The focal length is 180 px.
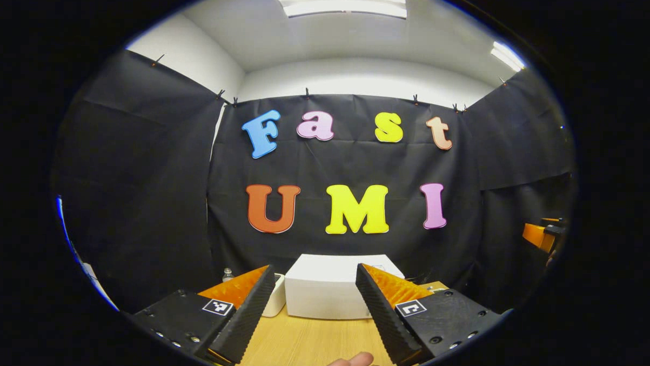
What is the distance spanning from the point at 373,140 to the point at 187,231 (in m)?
1.21

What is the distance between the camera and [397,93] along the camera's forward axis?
105.6cm

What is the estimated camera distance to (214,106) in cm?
90.7

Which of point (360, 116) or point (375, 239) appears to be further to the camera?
point (360, 116)

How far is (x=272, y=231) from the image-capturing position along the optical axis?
0.85 metres

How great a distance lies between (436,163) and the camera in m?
0.87

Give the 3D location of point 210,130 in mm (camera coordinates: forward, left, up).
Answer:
(893, 735, 397)

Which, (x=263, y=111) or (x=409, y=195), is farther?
(x=263, y=111)

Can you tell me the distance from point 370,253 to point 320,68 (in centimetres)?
160.3

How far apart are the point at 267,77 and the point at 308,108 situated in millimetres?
953

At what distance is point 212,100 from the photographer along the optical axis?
879mm

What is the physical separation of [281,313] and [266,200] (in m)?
0.64

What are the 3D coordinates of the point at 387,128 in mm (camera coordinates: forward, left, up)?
(953, -376, 378)

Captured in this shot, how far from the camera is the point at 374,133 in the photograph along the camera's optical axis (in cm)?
94.6

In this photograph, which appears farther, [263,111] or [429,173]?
[263,111]

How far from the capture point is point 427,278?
72.9 cm

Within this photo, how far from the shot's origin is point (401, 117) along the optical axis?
3.169 feet

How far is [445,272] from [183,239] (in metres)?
1.53

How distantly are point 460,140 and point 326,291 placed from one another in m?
1.24

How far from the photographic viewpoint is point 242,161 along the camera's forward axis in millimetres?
943

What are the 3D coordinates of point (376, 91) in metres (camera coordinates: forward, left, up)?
(1.061, -0.376, 0.761)
